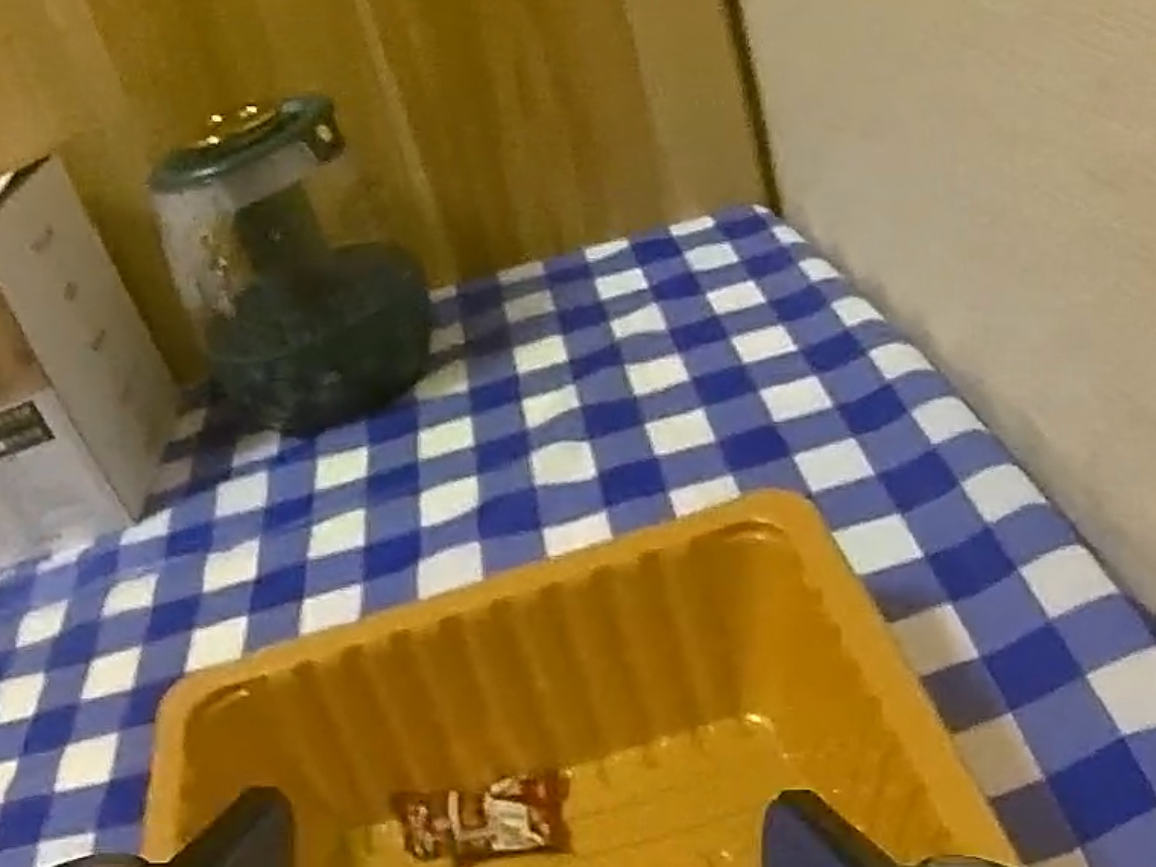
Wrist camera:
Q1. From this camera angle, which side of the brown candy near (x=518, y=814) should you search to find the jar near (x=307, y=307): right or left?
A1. Left.

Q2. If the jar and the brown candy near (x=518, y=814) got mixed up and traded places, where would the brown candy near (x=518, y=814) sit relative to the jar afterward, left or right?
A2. Left.

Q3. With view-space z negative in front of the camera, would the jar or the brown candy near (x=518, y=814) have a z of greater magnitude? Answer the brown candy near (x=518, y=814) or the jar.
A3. The jar.

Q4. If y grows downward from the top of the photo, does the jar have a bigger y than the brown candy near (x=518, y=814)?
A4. No.

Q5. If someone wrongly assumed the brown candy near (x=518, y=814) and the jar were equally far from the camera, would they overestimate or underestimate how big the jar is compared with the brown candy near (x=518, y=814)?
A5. Underestimate.

